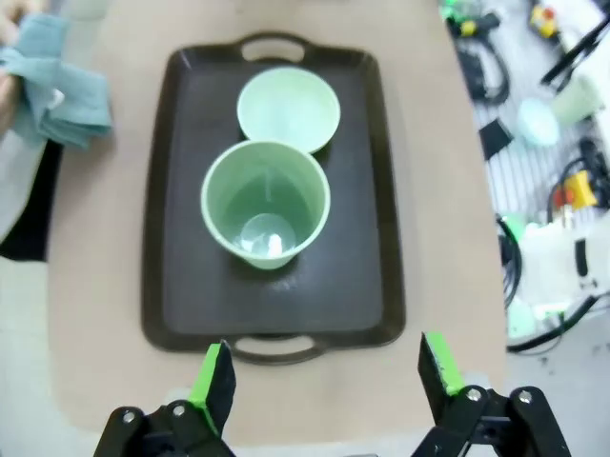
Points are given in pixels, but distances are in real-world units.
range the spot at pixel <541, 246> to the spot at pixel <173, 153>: 59.0 cm.
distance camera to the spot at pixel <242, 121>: 36.1 cm.
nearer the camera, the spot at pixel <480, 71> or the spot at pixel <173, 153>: The spot at pixel <173, 153>.
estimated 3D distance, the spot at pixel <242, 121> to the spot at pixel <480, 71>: 60.6 cm.
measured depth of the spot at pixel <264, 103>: 37.9 cm.
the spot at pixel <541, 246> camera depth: 50.0 cm.
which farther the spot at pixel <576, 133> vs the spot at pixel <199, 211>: The spot at pixel <576, 133>.
